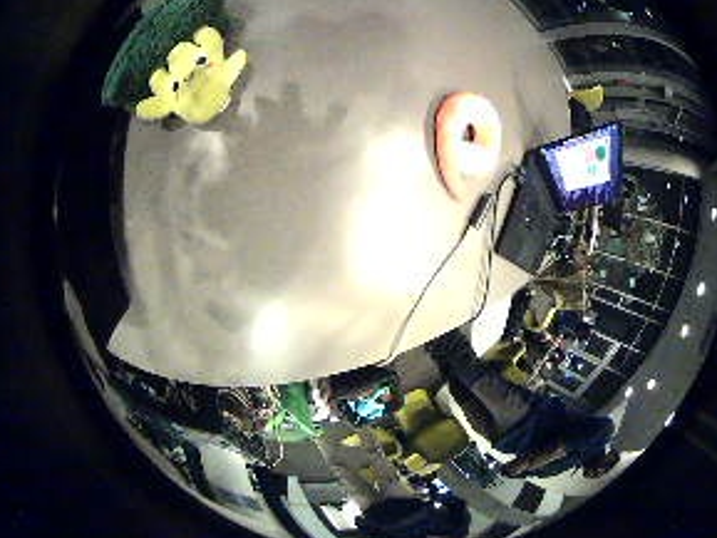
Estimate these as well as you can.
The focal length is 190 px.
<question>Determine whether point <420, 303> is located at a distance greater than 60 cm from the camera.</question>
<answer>No.</answer>
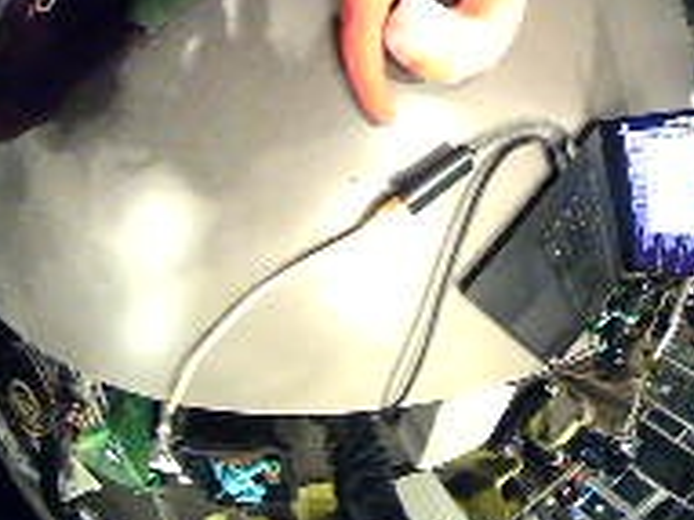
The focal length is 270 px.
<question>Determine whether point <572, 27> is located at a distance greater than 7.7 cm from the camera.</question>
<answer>Yes.</answer>
